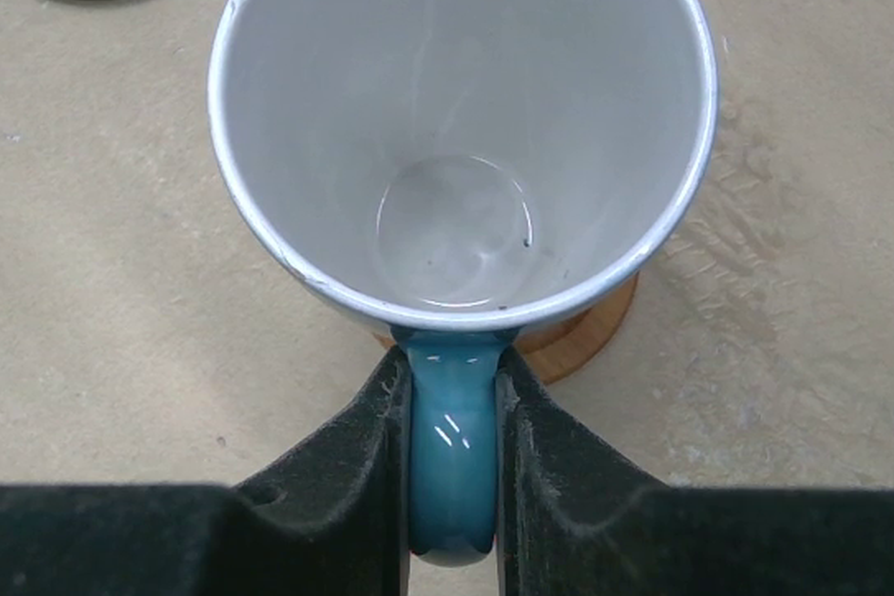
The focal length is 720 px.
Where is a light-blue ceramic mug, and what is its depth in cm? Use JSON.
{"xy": [465, 81], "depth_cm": 16.2}
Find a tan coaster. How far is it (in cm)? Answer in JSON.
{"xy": [562, 348], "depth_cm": 21.4}
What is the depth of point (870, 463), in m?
0.217
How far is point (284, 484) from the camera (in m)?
0.077
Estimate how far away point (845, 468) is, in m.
0.216
